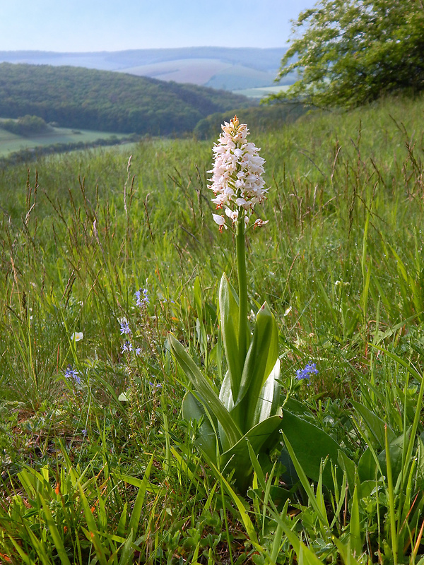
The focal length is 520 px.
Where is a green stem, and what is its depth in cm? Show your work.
Location: (242, 285)
Edge pixels: (241, 207), (242, 366)
Size in the image = √((242 − 241)² + (366 − 207)²) = 159 px
Actual size ≈ 15.0 cm
Distance = focal length × actual size / size in the image = 520 × 15.0 / 159 = 49.1 cm
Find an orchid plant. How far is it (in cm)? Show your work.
Location: (242, 348)
Edge pixels: (237, 119), (237, 486)
Size in the image = 486 − 119 = 367 px
Actual size ≈ 35.5 cm
Distance = focal length × actual size / size in the image = 520 × 35.5 / 367 = 50.3 cm
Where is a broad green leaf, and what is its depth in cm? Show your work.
Location: (257, 366)
Edge pixels: (243, 429), (266, 302)
Size in the image = √((266 − 243)² + (429 − 302)²) = 129 px
Actual size ≈ 12.5 cm
Distance = focal length × actual size / size in the image = 520 × 12.5 / 129 = 50.4 cm
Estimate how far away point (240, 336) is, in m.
0.51
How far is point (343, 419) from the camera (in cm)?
57.8
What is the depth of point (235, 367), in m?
0.52
